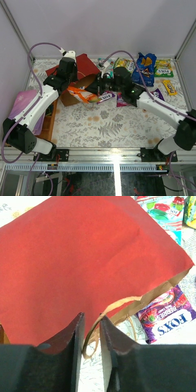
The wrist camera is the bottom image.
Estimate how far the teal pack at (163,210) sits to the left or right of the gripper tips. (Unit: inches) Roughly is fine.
7 in right.

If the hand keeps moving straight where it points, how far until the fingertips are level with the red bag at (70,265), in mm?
112 mm.

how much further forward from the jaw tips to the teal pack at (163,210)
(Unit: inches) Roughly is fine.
13 in.

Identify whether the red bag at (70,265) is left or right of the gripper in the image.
Left.

